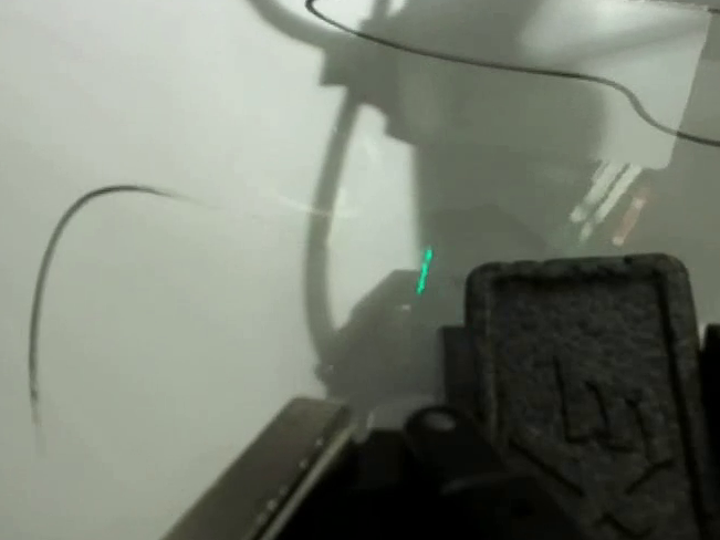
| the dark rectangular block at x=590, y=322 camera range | 160 mm |
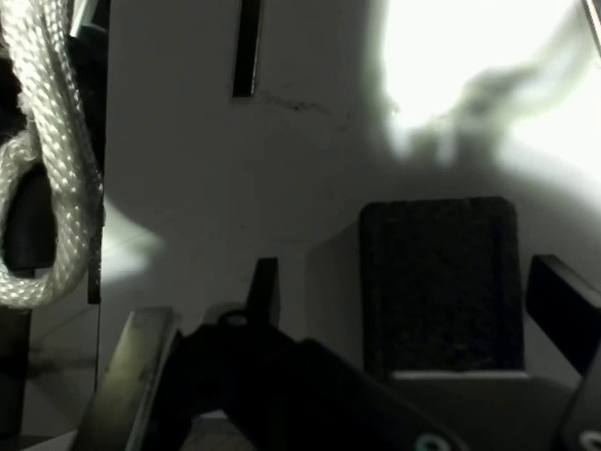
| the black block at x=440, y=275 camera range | 146 mm |
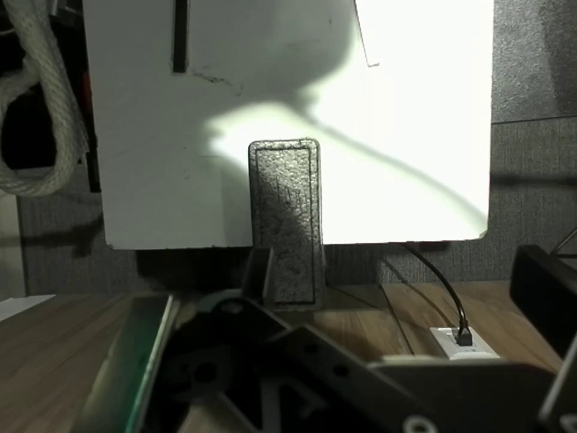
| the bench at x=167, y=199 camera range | 352 mm |
